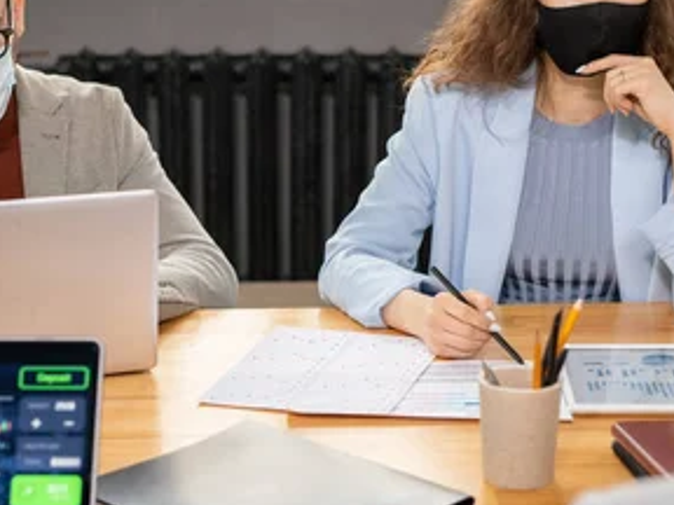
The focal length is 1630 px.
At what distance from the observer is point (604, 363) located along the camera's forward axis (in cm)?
180

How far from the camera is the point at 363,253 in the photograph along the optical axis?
84.6 inches

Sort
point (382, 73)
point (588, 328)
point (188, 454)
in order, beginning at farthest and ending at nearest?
1. point (382, 73)
2. point (588, 328)
3. point (188, 454)

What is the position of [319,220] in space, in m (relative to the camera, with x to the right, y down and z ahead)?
(-0.04, -0.07, 3.53)

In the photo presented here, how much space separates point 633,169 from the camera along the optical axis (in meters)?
2.18

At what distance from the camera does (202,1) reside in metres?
3.47

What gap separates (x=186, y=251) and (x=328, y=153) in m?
1.46

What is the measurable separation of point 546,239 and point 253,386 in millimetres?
625

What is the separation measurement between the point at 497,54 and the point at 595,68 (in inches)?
6.0

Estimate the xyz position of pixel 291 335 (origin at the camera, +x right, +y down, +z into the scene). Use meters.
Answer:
(-0.05, 0.10, 1.93)

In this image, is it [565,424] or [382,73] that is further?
[382,73]

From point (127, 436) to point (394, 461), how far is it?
271mm

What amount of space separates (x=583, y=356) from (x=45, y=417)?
769 millimetres

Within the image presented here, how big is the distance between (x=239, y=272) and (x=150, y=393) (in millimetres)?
1803

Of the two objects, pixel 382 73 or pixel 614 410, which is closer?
pixel 614 410

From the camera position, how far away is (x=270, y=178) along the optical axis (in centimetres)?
349

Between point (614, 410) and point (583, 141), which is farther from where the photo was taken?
point (583, 141)

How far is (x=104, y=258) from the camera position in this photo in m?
1.68

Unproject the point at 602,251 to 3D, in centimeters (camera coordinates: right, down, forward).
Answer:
(35, 0, 220)

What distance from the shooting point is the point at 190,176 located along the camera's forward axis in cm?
348

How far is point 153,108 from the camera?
345 centimetres

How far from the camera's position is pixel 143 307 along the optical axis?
1.74m

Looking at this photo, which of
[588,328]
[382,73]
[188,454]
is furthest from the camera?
[382,73]
